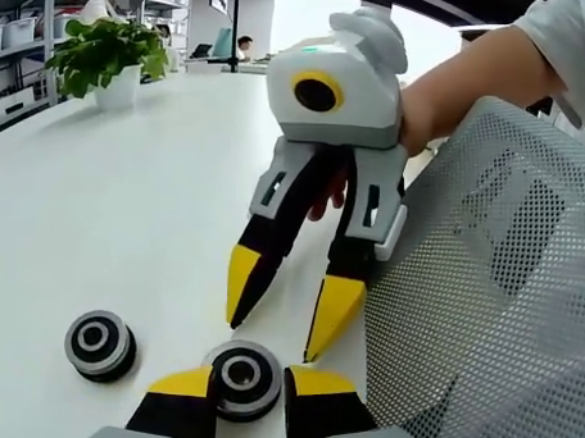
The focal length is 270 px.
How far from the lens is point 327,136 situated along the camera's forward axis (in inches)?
6.40

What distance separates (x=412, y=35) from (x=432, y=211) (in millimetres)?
5893

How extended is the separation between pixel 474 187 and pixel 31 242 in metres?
0.396

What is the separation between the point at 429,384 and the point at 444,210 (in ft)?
0.433

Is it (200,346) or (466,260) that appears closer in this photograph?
(200,346)

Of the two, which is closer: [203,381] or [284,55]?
[203,381]

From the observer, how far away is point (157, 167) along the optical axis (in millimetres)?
322

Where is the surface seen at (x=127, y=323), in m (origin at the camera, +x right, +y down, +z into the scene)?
(-0.104, 0.065, 0.141)

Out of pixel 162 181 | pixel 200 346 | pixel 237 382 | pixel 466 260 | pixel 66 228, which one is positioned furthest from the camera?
pixel 162 181

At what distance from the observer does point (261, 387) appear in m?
0.112

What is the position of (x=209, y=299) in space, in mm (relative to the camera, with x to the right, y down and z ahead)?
(-56, 54, 172)

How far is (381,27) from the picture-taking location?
4.54 inches

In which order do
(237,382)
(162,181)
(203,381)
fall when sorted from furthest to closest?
(162,181), (237,382), (203,381)

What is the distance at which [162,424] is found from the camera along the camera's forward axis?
0.170 feet

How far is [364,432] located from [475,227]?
0.166 meters

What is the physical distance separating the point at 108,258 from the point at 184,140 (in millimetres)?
287

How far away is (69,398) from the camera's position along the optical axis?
0.087m

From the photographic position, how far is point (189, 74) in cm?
142.8

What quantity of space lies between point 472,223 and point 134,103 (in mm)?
847

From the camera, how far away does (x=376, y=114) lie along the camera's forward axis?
0.441 ft

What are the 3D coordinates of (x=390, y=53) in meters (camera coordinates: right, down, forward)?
(0.056, -0.092, 0.123)

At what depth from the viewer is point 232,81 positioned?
1.195m
